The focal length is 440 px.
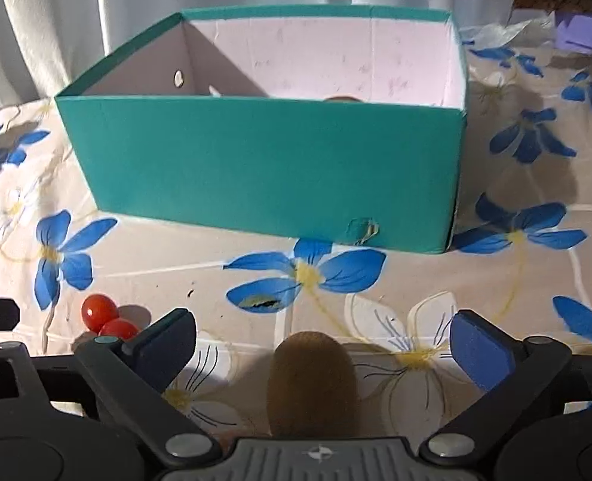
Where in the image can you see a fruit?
(341, 98)

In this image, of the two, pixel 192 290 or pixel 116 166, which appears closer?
pixel 192 290

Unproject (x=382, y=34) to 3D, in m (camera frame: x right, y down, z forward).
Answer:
(0.082, -0.198, 0.392)

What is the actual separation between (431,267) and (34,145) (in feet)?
1.541

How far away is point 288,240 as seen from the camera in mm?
317

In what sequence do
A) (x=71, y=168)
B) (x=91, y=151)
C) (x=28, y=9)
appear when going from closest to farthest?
(x=91, y=151) < (x=71, y=168) < (x=28, y=9)

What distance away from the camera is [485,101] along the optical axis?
43.7cm

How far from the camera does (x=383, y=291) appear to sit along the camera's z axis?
27.5cm

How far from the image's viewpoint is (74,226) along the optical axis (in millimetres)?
352

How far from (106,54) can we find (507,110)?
1.684ft

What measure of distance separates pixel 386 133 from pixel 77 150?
0.237m

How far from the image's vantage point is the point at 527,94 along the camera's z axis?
1.444ft

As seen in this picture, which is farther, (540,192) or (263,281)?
(540,192)

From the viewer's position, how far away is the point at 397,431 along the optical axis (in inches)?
8.22

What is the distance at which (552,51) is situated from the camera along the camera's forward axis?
1.803ft

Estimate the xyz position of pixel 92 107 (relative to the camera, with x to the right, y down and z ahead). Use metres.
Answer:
(-0.145, -0.091, 0.282)

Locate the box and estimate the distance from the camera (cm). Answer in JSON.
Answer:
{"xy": [267, 164], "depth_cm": 27.6}

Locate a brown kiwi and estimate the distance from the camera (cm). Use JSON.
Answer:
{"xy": [310, 383], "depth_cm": 21.4}

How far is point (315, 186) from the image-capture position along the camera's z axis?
0.279 m

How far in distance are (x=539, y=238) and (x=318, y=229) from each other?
161 millimetres
